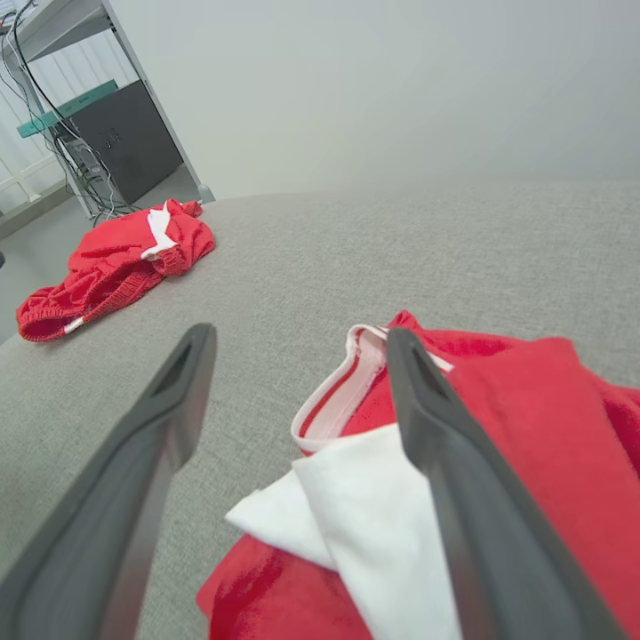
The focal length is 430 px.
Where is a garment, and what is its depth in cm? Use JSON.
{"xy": [65, 305], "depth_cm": 42.2}
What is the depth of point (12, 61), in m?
1.713
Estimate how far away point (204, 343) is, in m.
0.097
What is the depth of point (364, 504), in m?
0.144
